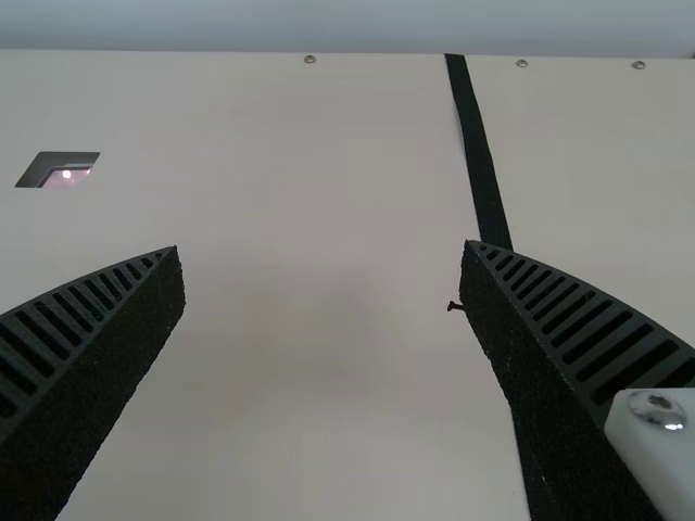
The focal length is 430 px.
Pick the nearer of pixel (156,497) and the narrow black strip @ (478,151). Out of pixel (156,497) and the narrow black strip @ (478,151), closest to the camera is pixel (156,497).
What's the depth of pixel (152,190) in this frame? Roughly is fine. Pixel (152,190) has a depth from the camera of 0.39 m.
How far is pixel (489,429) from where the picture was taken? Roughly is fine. In this image, the depth of pixel (489,429) is roughly 0.26 m.
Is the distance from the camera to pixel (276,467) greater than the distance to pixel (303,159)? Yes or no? No.
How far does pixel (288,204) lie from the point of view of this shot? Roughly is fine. The distance between the lens and pixel (288,204) is 0.37 m.
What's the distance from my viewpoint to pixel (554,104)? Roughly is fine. The distance from the camera to pixel (554,104) is 0.46 m.
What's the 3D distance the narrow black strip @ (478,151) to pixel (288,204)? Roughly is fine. The direct distance between the narrow black strip @ (478,151) and pixel (288,204) works out to 0.19 m.
